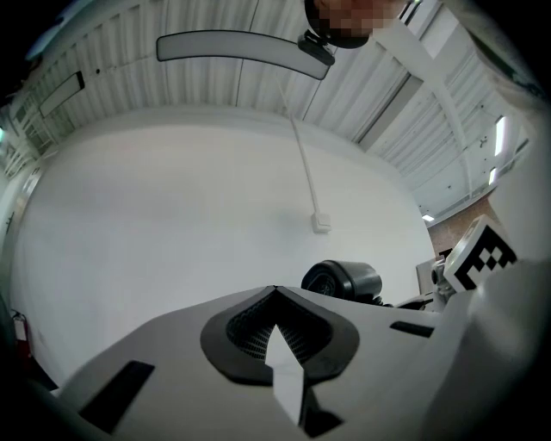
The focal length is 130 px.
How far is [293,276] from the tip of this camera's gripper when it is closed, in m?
0.418

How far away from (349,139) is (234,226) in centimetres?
172.6

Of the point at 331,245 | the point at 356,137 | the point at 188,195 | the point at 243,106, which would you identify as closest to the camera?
the point at 188,195

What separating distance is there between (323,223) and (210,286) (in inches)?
21.03

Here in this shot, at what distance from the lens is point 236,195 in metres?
0.576

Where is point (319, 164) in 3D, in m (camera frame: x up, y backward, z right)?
(0.405, -0.862, 0.316)

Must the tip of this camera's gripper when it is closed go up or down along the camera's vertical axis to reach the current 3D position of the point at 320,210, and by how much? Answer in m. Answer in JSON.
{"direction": "up", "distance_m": 0.111}

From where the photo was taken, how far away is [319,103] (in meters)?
1.011

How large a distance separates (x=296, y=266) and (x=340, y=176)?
74.9cm

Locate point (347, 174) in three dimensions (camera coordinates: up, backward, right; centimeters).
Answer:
(37.2, -92.1, 56.7)

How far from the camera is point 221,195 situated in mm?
557

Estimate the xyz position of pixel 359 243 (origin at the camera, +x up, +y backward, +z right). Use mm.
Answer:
(-125, -656, 473)

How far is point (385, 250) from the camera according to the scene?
70.0 centimetres

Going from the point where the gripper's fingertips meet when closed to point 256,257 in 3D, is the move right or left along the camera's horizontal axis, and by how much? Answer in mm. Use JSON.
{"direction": "left", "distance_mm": 80}

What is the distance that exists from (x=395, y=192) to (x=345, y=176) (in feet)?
2.778

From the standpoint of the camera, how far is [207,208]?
51.3 cm

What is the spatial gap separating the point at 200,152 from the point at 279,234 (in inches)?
25.54

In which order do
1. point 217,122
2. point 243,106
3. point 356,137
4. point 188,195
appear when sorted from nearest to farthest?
point 188,195 → point 217,122 → point 243,106 → point 356,137

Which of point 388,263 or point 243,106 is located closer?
point 388,263

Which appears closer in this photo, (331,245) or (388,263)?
(331,245)

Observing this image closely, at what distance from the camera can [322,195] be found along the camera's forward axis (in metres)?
0.728

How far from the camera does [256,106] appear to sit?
104.2 cm

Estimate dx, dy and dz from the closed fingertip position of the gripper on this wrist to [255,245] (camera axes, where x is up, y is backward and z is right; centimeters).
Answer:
(-4.1, -39.5, -8.9)

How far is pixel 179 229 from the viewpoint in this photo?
0.446 m

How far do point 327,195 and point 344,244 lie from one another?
1.000 ft

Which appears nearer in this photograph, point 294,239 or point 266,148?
point 294,239

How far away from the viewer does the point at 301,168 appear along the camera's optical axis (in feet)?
2.574
